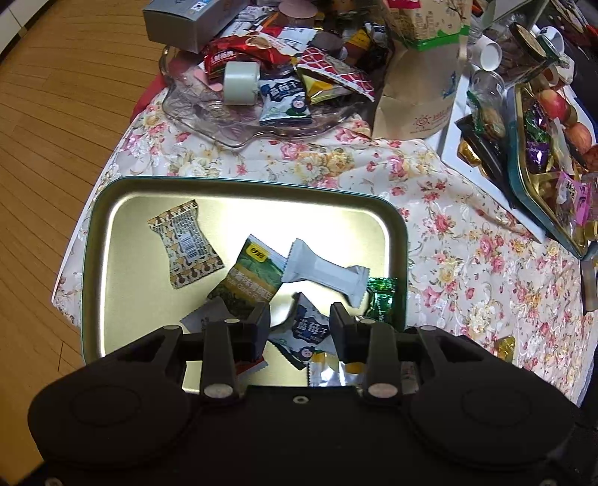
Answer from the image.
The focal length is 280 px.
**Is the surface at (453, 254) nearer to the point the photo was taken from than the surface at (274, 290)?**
no

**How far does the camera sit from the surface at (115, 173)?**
9.5 inches

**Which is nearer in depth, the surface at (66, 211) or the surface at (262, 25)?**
the surface at (262, 25)

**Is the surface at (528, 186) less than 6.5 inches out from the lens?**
no

